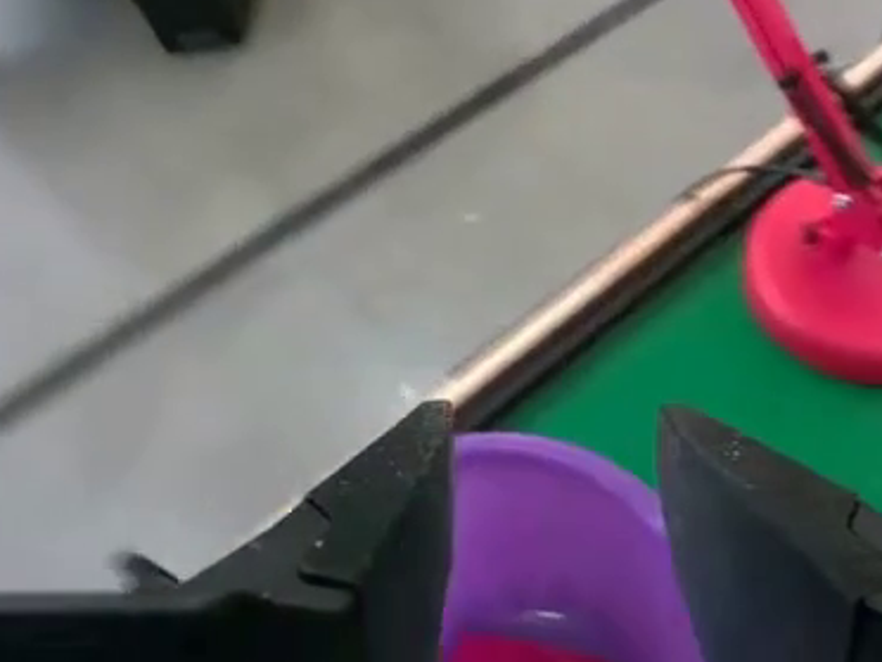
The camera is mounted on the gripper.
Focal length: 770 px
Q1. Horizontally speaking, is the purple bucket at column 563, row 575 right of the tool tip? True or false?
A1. true

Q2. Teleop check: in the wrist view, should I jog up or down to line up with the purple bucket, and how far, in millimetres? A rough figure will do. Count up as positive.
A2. -183

